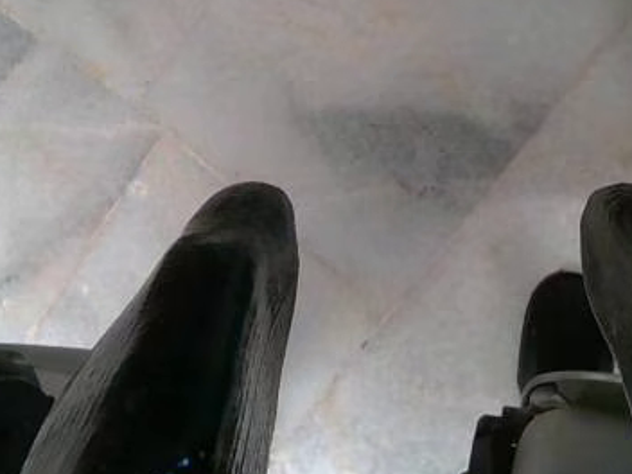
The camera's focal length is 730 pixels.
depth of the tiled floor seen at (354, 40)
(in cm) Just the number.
64.1
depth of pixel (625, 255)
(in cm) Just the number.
8.6
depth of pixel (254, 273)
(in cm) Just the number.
7.4
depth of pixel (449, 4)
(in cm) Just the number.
61.7
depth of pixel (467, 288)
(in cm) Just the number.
61.7
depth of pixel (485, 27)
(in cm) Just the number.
60.9
